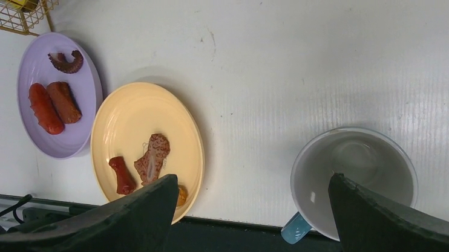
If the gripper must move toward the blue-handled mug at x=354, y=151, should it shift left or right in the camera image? right
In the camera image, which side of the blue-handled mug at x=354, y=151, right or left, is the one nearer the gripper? left
